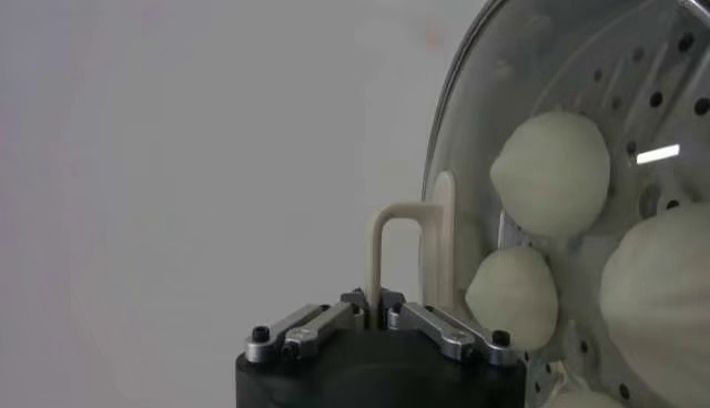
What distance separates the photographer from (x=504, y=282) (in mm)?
259

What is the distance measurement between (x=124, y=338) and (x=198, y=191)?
0.216 m

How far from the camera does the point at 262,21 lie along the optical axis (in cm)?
51.9

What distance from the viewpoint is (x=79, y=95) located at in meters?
0.506

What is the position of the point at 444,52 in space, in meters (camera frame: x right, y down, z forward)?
(0.129, -0.224, 0.534)

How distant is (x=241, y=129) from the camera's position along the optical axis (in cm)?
51.0

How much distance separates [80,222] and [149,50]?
258mm

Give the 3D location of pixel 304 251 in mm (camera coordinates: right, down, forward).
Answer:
(-71, 62, 499)

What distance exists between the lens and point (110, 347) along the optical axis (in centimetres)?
47.8

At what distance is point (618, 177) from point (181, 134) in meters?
0.502

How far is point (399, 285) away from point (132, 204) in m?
0.384

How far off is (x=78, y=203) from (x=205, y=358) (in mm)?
278

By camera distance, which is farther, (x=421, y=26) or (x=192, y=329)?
(x=421, y=26)

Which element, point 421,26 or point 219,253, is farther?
point 421,26

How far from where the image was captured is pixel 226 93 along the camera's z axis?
0.509m

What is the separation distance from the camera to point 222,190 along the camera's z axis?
511 millimetres

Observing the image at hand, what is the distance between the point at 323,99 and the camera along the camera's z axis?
1.681 ft

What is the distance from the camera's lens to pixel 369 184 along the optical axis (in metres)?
0.510

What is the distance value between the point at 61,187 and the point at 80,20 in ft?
0.780

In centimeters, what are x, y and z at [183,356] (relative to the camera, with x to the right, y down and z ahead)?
(-22.8, 19.8, 47.6)
